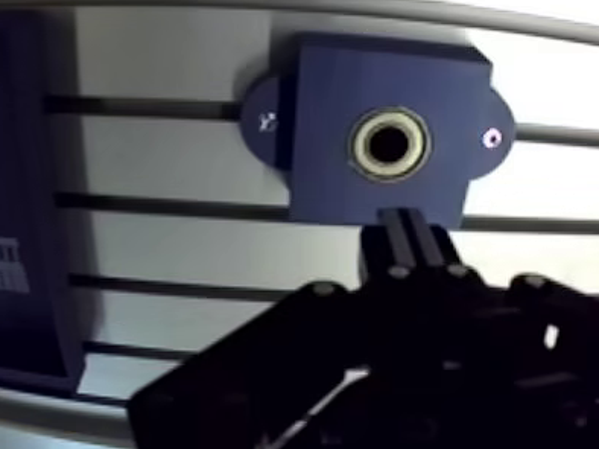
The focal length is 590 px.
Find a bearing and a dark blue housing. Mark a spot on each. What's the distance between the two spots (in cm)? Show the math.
Bearing: pixel (391, 145), depth ≈ 23.0 cm
Dark blue housing: pixel (326, 96), depth ≈ 22.0 cm
Difference across the image ≈ 3.2 cm
Depth difference = 23.0 - 22.0 = 1.0 cm
Straight-line distance = sqrt(difference across the image^2 + depth difference^2) = sqrt(3.2^2 + 1.0^2) = 3.4 cm
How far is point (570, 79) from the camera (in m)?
0.24
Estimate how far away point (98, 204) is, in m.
0.28
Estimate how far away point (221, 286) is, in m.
0.30
